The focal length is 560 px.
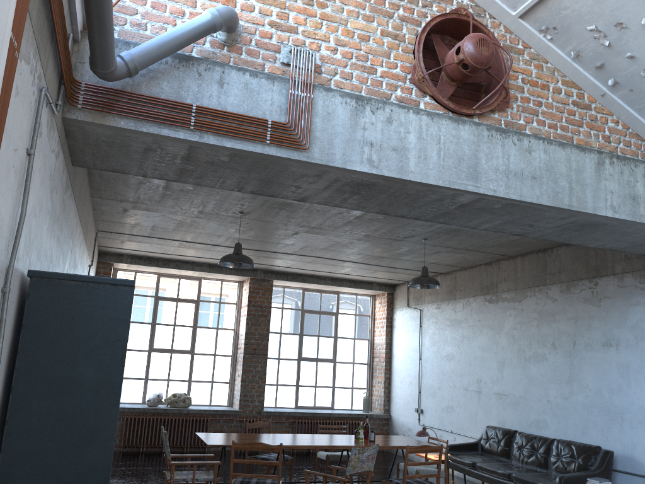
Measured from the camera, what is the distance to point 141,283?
493 inches

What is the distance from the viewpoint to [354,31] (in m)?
4.89

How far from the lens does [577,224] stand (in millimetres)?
5712

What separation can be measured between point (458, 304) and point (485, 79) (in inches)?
251

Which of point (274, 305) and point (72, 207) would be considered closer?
point (72, 207)

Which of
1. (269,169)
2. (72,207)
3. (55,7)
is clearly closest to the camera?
(55,7)

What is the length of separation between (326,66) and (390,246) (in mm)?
5085

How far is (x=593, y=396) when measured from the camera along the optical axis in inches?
304

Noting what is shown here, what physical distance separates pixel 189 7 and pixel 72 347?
2.77m

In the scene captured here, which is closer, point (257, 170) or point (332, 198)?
point (257, 170)

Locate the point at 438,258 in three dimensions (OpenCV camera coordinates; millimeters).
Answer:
(2135, 307, 10260)

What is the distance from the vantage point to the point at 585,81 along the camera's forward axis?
221 inches

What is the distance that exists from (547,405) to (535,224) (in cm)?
397

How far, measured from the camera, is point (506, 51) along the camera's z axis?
202 inches

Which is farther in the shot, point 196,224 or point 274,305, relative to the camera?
point 274,305

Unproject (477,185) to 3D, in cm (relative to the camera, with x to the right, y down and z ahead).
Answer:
(136, -50, 491)

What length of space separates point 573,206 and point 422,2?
238cm

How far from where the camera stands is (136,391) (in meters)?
12.1

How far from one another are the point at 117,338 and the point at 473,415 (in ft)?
27.6

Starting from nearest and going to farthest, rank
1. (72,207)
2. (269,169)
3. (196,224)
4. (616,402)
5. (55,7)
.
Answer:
(55,7) → (269,169) → (72,207) → (616,402) → (196,224)

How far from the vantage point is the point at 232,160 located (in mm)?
4454

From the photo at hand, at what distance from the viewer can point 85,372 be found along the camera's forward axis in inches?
122

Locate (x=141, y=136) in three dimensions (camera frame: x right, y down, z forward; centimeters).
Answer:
(-132, -77, 407)
